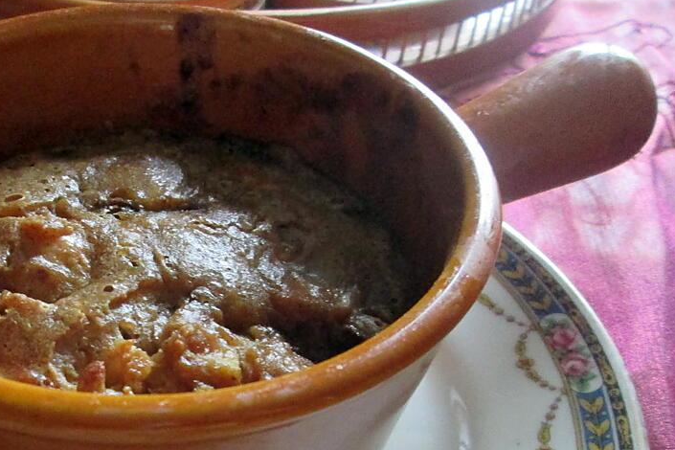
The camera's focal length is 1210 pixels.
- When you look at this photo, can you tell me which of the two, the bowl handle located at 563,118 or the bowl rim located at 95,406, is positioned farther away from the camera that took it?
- The bowl handle
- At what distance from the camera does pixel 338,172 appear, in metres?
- 0.256 m
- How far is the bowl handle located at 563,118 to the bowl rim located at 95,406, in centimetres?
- 11.9 cm
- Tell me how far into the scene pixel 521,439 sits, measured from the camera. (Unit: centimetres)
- 23.4 cm
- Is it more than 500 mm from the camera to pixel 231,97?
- No
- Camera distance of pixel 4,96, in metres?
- 0.250 m
